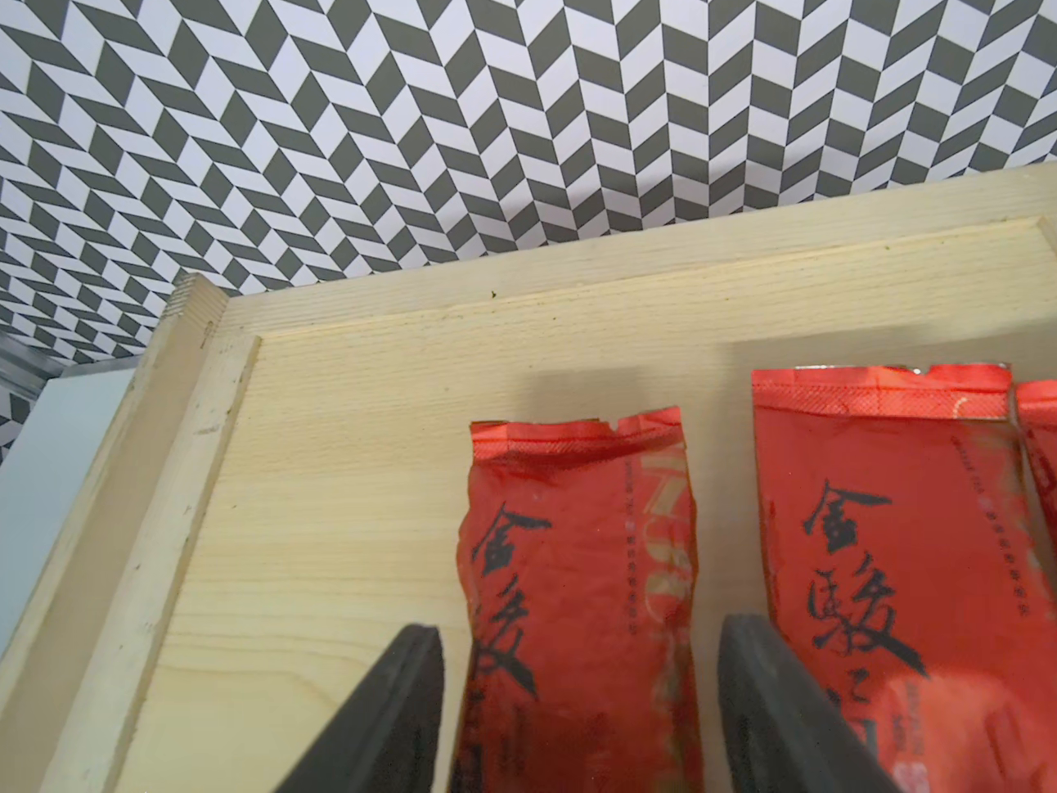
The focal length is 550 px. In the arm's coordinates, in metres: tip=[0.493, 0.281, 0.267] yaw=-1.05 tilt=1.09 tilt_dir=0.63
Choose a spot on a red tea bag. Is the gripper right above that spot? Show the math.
Red tea bag: at (579, 533)
Where the gripper would land: (542, 634)
Error right in the picture ≈ 0.007 m
Error up in the picture ≈ 0.016 m
Picture right, in the arm's axes = (cos(yaw), sin(yaw)) = (cos(-1.05), sin(-1.05)) = (0.498, -0.867)
Picture up, in the arm's axes = (-sin(yaw), cos(yaw)) = (0.867, 0.498)
Move = error right × picture right + error up × picture up = 0.007 × (0.498, -0.867) + 0.016 × (0.867, 0.498) = (0.017, 0.002) m
Goal = tip + move = (0.493, 0.281) + (0.017, 0.002) = (0.510, 0.283) m
Distance to move = √(0.017² + 0.002²) = 0.017 m
Lined up (within 0.02 m)? 0.017 < 0.02, so yes
